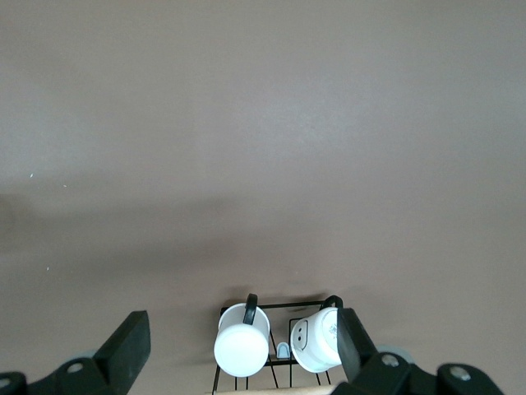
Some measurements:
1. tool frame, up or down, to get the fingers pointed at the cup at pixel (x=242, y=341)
The gripper should go down.
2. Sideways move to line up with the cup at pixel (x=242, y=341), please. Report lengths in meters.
Something like 0.022 meters left.
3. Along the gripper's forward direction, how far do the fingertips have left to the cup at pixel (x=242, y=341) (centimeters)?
Still 30.6 centimeters.
